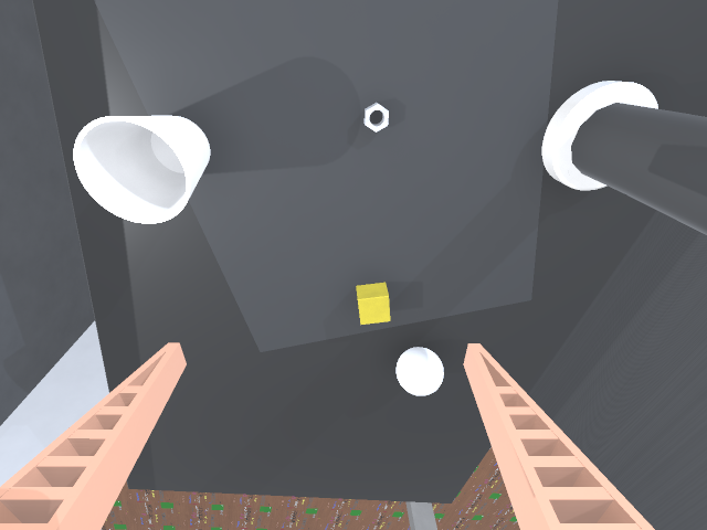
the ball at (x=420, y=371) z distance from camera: 39 cm
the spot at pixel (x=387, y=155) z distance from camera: 31 cm
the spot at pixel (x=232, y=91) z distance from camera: 28 cm
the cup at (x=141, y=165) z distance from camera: 28 cm
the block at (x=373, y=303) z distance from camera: 36 cm
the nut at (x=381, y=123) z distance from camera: 29 cm
